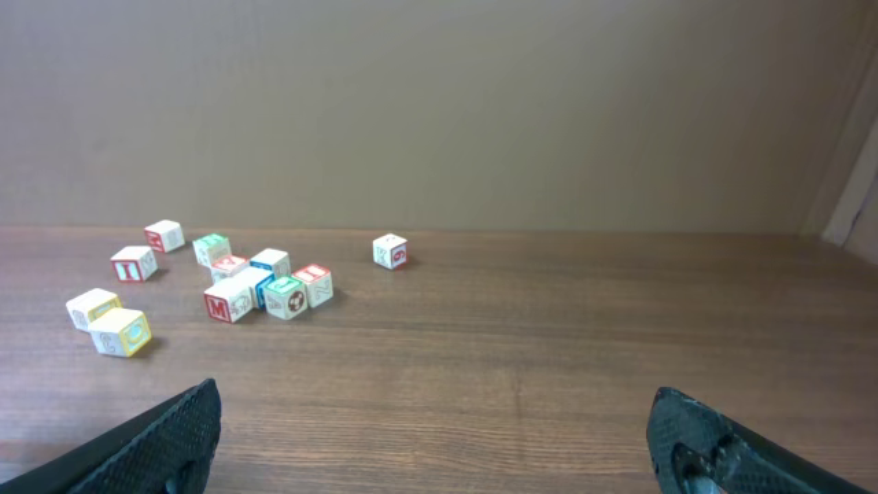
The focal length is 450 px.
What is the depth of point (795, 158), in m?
0.592
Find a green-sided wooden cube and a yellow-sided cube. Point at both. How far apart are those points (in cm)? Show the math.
Green-sided wooden cube: at (284, 290), depth ≈ 42.9 cm
Yellow-sided cube: at (120, 331), depth ≈ 37.4 cm
Offset across the image ≈ 12.6 cm
Depth offset = 42.9 - 37.4 = 5.5 cm
Distance = √(offset across the image² + depth offset²) = √(12.6² + 5.5²) = 13.7 cm
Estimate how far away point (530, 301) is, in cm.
46.8
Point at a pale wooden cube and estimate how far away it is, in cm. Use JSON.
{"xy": [89, 306], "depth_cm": 40.5}
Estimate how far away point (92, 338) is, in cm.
40.8
